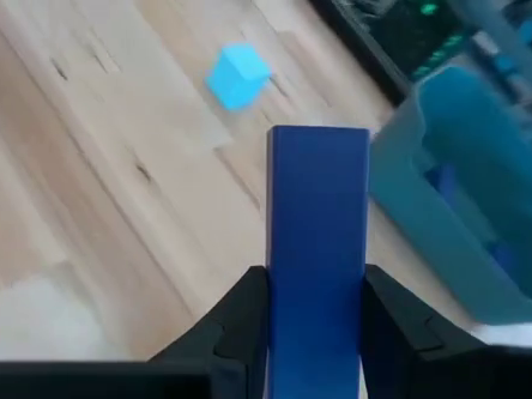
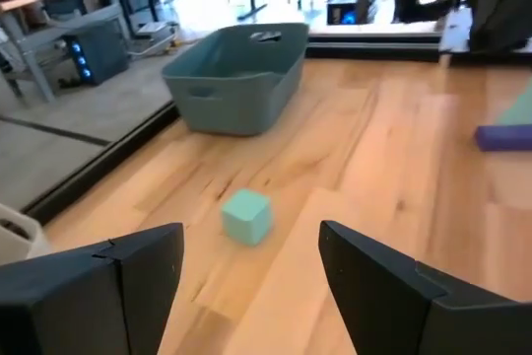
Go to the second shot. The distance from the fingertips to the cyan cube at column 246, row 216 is 135 mm.
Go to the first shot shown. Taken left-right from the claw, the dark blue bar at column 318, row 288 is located 2 mm to the right.
